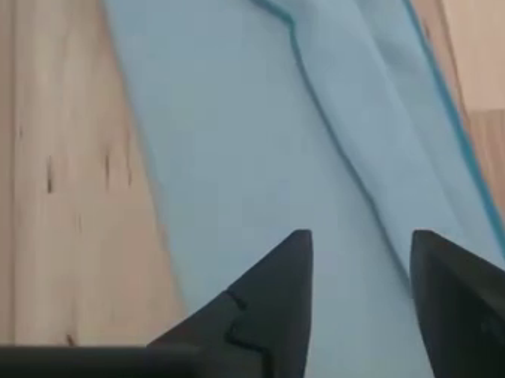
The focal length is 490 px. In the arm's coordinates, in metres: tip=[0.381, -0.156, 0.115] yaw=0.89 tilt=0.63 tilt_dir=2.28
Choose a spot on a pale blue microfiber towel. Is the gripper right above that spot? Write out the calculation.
Pale blue microfiber towel: pixel (299, 123)
Spot straight below the gripper: (304, 272)
Offset right in the picture ≈ -0.004 m
Offset up in the picture ≈ 0.074 m
Picture right, in the arm's axes = (cos(yaw), sin(yaw)) = (cos(0.89), sin(0.89)) = (0.629, 0.777)
Picture up, in the arm's axes = (-sin(yaw), cos(yaw)) = (-0.777, 0.629)
Move = offset right * picture right + offset up * picture up = -0.004 * (0.629, 0.777) + 0.074 * (-0.777, 0.629) = (-0.060, 0.043) m
New position = tip + move = (0.381, -0.156) + (-0.060, 0.043) = (0.321, -0.113) m
Length of the move = sqrt((-0.060)^2 + 0.043^2) = 0.074 m
Lined up (within 0.02 m)? 0.074 >= 0.02, so no
